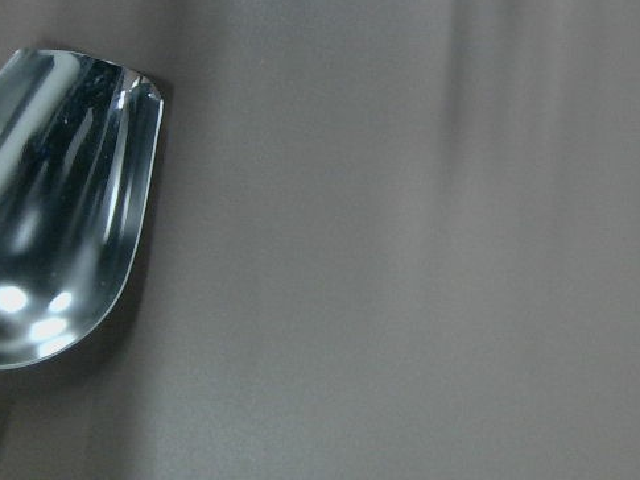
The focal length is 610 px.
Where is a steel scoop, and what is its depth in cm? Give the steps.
Position in the image: (64, 127)
Endpoints: (64, 52), (64, 348)
Size in the image = 348 − 52 = 296 px
True size ≈ 13.8 cm
Distance = focal length × true size / size in the image = 610 × 13.8 / 296 = 28.4 cm
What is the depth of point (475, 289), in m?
0.342
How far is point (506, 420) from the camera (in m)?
0.342
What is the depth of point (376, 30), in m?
0.339
